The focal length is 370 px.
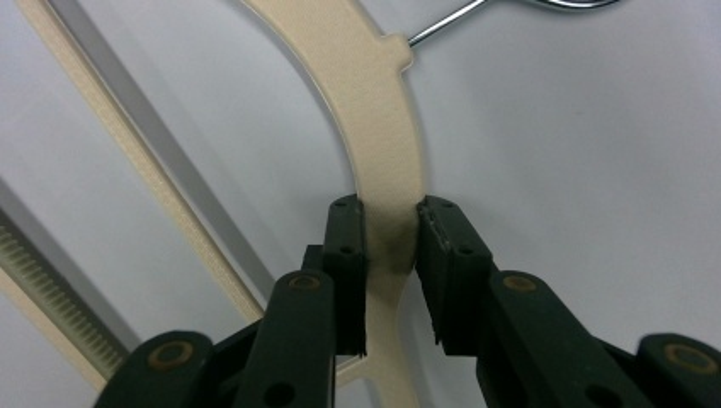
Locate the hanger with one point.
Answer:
(386, 145)

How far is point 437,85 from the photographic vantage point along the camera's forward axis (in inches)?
3.85

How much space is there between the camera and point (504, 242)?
4.34 inches

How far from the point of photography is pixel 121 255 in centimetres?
11.3

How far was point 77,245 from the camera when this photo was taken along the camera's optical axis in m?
0.112

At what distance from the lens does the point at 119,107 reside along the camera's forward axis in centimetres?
10.0

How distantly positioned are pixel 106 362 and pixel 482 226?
115mm

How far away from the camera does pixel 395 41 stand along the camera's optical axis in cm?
8.4

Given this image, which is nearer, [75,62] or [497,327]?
[497,327]

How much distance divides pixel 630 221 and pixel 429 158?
0.207 ft

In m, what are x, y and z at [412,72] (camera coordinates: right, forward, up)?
(0.014, 0.097, 0.034)

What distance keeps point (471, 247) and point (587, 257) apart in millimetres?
63

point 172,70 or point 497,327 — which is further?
point 172,70

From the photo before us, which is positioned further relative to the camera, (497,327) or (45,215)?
(45,215)

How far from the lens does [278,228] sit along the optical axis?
0.110m

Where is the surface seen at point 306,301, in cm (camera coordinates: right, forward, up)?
(-0.9, 6.2, -1.6)

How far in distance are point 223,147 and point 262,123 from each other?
0.52 inches

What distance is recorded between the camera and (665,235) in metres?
0.109
